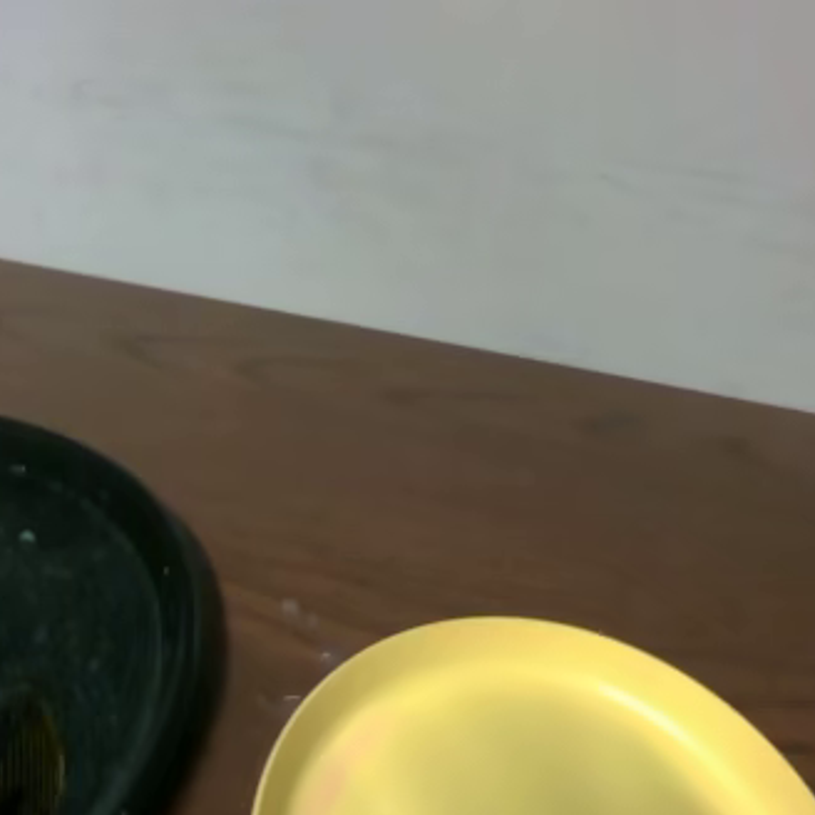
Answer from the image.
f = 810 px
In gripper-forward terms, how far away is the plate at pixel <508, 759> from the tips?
14.1 centimetres
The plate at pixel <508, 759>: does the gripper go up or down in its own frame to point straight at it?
down
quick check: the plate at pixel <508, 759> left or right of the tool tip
right
